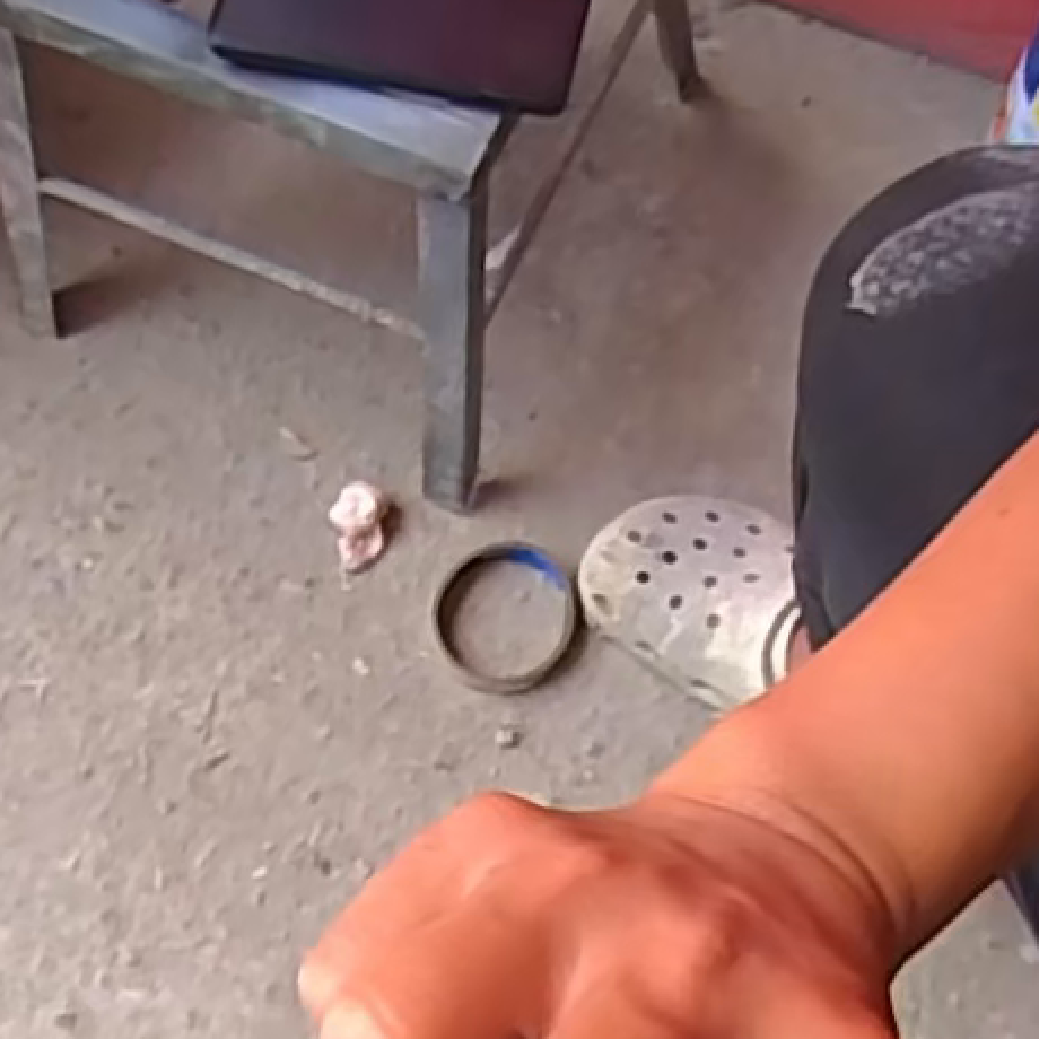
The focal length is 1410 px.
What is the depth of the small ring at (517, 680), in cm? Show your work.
Edges: (506, 541), (506, 696)
Actual size: about 8.8 cm
Size in pixels = 696 - 541 = 155 px
Depth = focal length * actual size / size in pixels = 1410 * 8.8 / 155 = 80.1 cm
